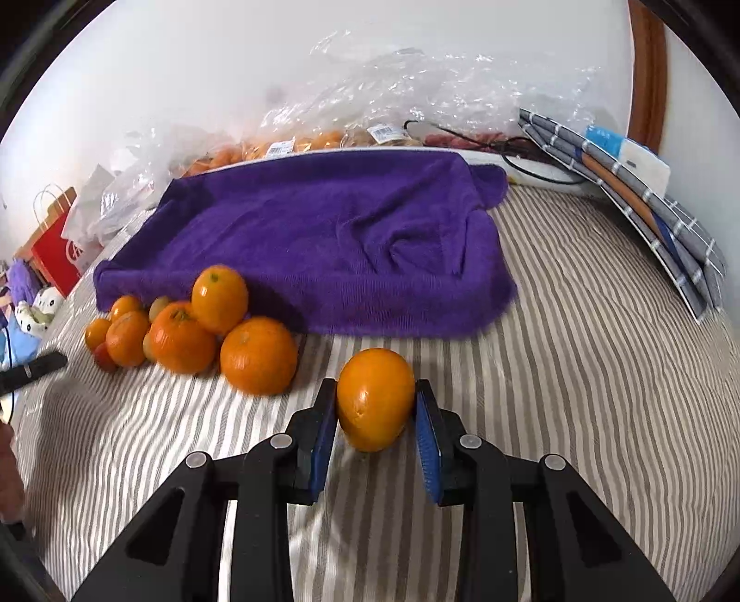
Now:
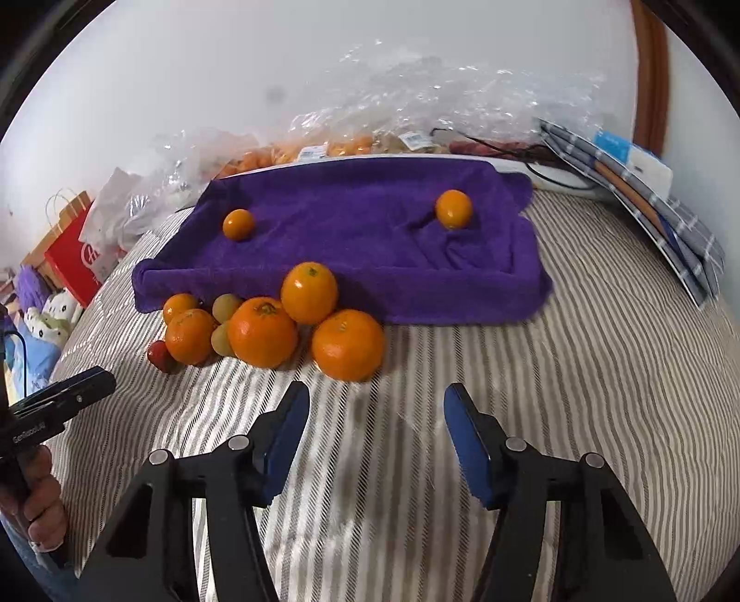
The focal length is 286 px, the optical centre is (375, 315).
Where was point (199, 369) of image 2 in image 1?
[136, 373]
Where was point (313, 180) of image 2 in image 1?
[273, 177]
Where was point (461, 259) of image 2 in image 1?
[406, 260]
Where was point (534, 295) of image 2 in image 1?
[484, 303]
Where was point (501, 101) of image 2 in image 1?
[482, 91]
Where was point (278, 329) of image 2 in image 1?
[191, 337]
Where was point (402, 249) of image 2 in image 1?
[342, 249]
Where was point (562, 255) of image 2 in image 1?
[535, 256]
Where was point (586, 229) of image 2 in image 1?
[568, 228]
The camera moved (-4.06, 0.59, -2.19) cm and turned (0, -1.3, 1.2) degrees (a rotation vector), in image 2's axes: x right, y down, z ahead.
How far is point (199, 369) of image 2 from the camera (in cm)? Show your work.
In image 1: (136, 373)
Lens distortion: too large to triangulate
Estimated depth ≈ 17.4 cm
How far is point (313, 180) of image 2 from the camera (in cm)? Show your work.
In image 1: (273, 177)
Lens distortion: too large to triangulate
Estimated depth ≈ 31.8 cm
